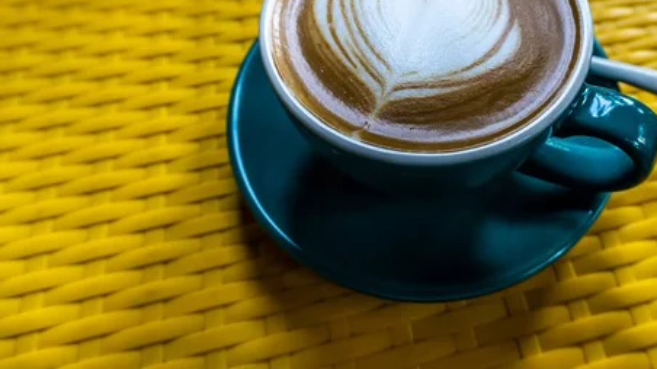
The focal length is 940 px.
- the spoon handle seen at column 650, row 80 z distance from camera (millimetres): 305
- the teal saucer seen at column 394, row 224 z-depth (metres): 0.297
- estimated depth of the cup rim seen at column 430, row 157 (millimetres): 264
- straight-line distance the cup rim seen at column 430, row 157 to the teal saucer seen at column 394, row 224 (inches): 1.7
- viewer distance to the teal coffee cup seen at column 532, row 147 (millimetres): 279
